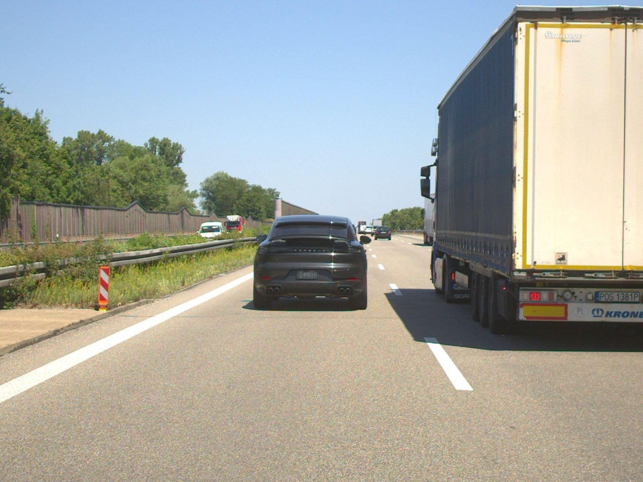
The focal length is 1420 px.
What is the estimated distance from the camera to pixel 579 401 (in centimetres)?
1199

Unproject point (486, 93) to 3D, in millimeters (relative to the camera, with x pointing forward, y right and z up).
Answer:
(21161, 2458, 2180)

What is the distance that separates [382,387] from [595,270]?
349 centimetres

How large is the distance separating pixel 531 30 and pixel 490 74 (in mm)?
4599

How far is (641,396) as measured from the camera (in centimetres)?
1241

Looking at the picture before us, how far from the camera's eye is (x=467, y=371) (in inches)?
565

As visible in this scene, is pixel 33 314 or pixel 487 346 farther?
pixel 33 314

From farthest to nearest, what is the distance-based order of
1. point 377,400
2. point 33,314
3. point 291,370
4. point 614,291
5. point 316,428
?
1. point 33,314
2. point 614,291
3. point 291,370
4. point 377,400
5. point 316,428

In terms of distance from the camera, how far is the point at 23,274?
2202 cm

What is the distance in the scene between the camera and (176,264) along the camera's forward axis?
123 ft

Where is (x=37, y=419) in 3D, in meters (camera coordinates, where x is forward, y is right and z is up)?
(10.62, -2.12, -1.33)

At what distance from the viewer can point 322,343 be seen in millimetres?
17374

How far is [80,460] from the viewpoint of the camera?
903cm

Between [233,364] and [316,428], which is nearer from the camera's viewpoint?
[316,428]

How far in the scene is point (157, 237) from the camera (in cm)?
3822

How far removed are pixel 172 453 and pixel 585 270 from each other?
714 centimetres

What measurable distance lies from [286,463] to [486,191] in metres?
12.6

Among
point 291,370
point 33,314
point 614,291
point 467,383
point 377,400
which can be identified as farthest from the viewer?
point 33,314

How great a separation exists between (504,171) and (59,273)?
883cm

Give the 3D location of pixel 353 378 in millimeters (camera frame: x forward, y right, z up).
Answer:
(13611, 300, -1308)

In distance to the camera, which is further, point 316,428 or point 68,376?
point 68,376

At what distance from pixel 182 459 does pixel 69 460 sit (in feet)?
2.36

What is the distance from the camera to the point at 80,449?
30.7ft
